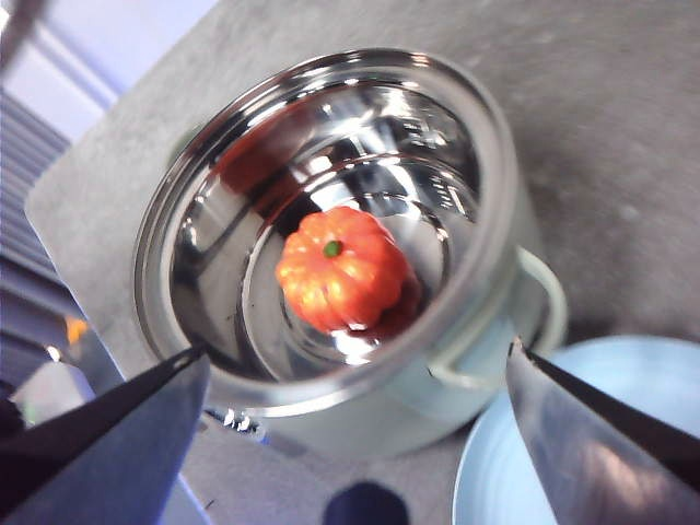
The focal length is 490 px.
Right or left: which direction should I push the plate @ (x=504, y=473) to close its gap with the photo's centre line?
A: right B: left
B
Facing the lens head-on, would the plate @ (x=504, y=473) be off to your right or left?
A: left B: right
A
